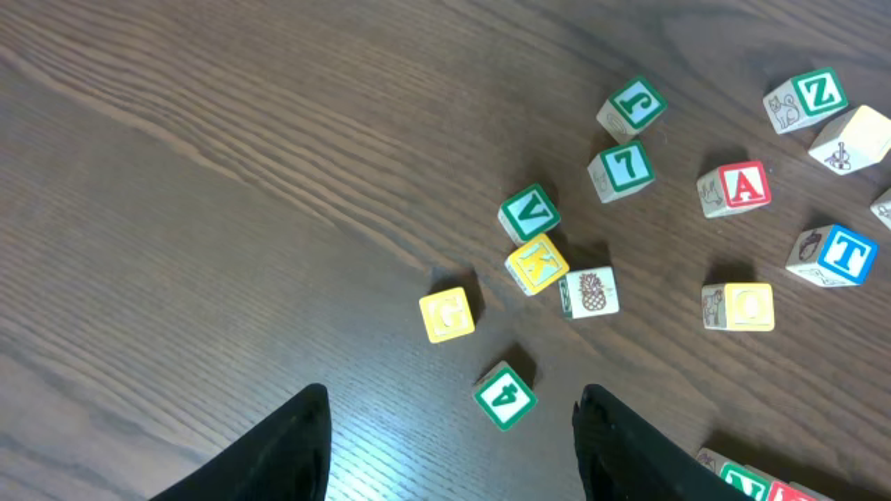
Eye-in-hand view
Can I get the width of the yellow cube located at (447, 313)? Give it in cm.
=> 3.0 centimeters
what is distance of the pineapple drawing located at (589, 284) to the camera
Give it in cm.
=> 29.0 centimeters
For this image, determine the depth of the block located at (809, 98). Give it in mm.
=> 301 millimeters
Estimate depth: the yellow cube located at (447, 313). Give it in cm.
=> 29.2 centimeters
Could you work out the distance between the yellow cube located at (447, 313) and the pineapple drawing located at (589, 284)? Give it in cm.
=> 9.3 centimeters
